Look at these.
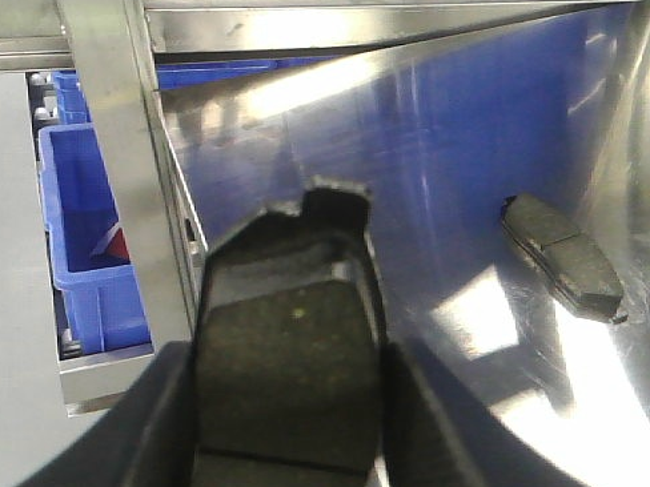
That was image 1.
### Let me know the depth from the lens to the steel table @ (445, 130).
0.548 meters.

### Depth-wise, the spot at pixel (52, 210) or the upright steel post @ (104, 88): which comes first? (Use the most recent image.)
The upright steel post @ (104, 88).

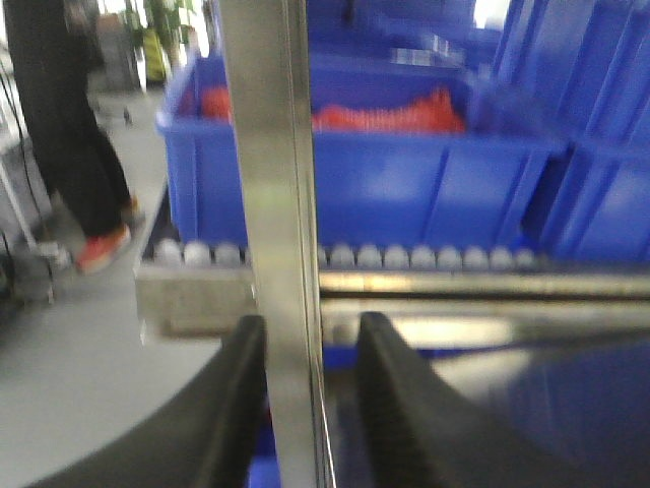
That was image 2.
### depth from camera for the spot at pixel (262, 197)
0.446 meters.

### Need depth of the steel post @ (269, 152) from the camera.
0.426 meters.

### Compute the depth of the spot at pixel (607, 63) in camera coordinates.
0.563 meters.

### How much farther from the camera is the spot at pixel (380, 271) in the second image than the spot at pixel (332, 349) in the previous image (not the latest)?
0.484 meters.

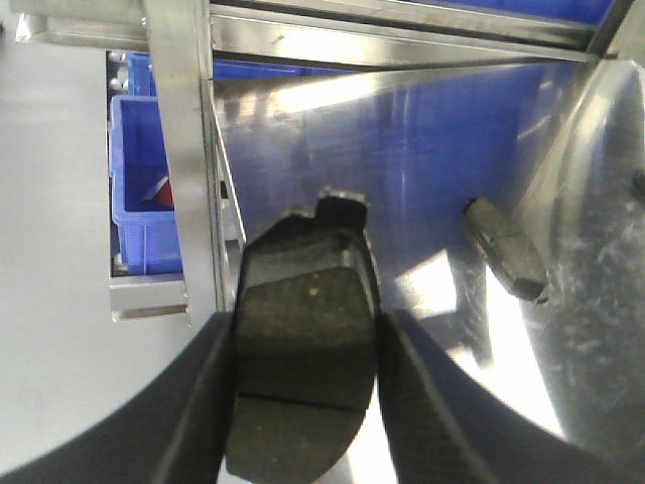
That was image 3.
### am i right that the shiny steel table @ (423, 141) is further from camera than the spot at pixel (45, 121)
Nope.

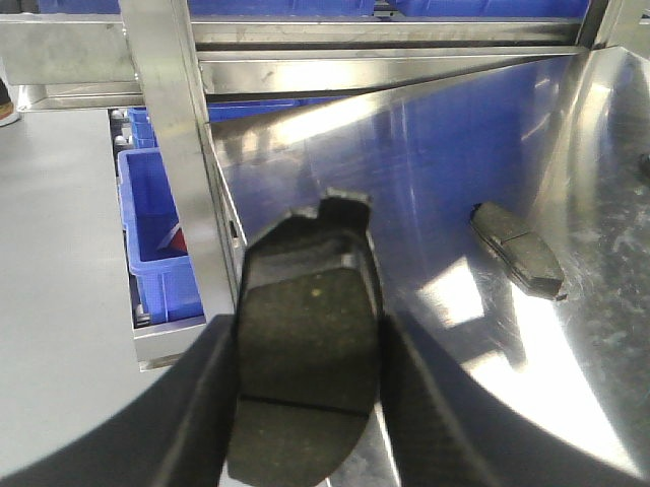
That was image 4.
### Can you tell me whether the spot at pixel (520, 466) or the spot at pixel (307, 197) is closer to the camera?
The spot at pixel (520, 466).

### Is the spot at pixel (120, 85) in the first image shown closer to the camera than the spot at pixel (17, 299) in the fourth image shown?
Yep.

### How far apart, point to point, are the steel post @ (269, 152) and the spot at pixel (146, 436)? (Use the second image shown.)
0.369 meters.

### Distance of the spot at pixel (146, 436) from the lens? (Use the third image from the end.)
0.068 meters.

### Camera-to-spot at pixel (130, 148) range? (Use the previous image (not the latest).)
1.069 meters.

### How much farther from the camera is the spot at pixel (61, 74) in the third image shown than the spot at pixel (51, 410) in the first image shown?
0.742 meters.

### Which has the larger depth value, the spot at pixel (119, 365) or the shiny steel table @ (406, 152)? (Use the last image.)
The spot at pixel (119, 365).

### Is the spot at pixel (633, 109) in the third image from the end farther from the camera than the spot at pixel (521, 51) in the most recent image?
Nope.

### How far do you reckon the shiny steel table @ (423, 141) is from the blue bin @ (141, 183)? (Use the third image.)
0.722 meters.

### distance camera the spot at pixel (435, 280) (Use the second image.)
0.594 meters.

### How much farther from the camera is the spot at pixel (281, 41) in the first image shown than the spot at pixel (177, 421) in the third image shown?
0.539 meters.

